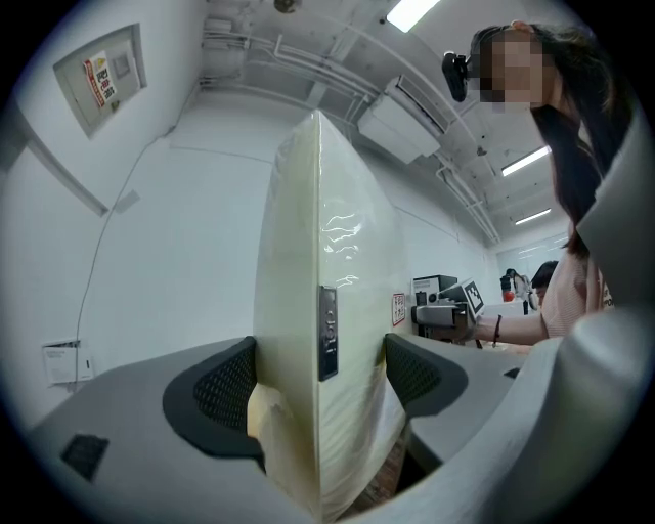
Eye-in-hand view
lens-to-spot at pixel (403,189) distance (metres): 1.71
the spot at pixel (193,311) camera range (metres): 0.62
measured distance the spot at pixel (403,189) to the spot at pixel (203,280) (metres): 2.15
farthest of the spot at pixel (195,278) and the spot at pixel (434,186): spot at pixel (434,186)
distance the spot at pixel (434,186) to the spot at pixel (382,151) (metres): 1.29
closer: the spot at pixel (382,151) or the spot at pixel (203,280): spot at pixel (203,280)
camera range to the spot at pixel (383,186) (metres): 1.53
